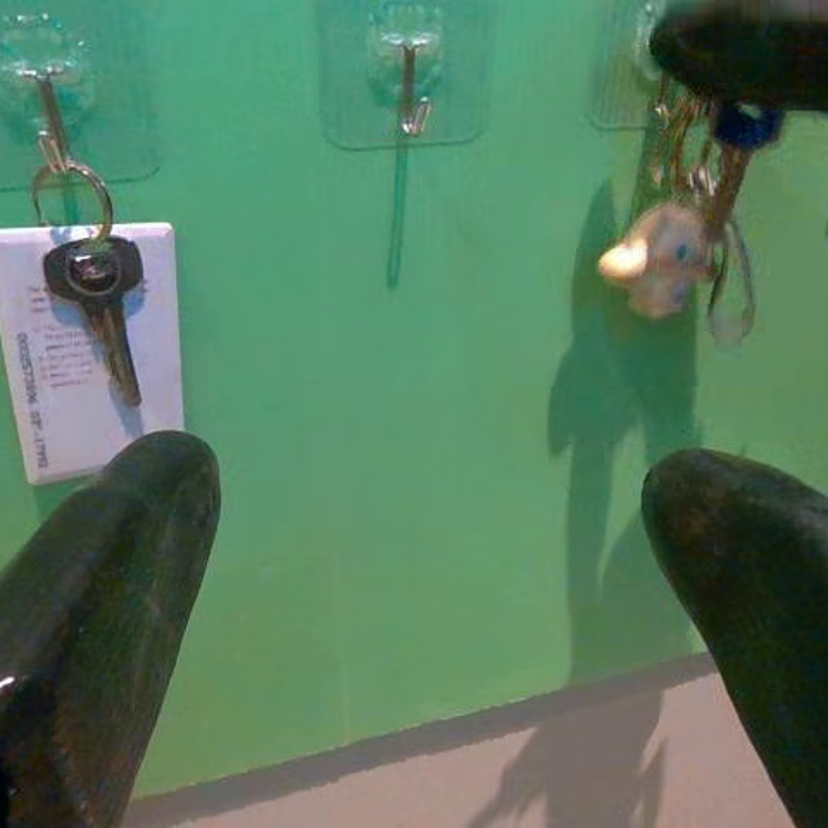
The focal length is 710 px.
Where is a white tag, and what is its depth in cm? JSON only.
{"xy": [75, 421], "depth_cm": 23.0}
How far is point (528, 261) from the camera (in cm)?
25.7
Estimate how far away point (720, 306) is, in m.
0.290
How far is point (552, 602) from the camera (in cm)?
36.1
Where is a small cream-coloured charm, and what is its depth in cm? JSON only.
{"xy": [664, 257], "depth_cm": 24.0}
